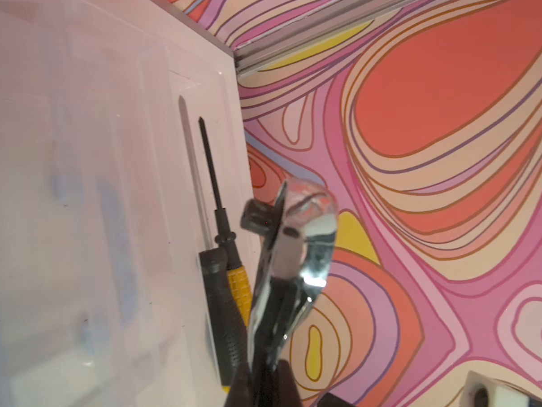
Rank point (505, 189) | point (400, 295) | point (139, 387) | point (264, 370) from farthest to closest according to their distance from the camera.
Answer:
point (400, 295) > point (505, 189) > point (139, 387) > point (264, 370)

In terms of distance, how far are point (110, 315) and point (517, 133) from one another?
1.713ft

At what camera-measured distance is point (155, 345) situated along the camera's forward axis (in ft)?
0.947

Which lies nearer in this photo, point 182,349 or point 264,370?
point 264,370

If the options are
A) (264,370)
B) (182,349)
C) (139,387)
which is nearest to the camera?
(264,370)

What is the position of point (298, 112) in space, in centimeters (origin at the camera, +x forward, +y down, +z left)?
(55.0, -15.2, -4.7)

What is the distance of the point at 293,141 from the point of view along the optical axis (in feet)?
1.822

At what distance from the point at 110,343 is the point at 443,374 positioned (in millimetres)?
461

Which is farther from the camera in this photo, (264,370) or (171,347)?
(171,347)

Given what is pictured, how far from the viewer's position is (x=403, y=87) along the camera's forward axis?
1.561 ft

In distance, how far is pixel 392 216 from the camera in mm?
484

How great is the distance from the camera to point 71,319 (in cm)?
22.2

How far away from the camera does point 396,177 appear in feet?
1.578

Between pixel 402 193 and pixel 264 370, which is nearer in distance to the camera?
pixel 264 370

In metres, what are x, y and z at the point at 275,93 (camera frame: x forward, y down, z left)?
(0.569, -0.192, -0.007)

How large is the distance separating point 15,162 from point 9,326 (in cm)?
10.5

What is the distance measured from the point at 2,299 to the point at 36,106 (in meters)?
0.133

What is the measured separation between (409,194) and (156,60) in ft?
1.294

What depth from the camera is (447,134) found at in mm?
451

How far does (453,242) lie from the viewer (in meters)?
0.448

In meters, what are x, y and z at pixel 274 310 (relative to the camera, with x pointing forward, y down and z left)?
(0.074, 0.025, -0.001)

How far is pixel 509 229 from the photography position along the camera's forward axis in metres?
0.420

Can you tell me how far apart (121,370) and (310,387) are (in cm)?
40.2
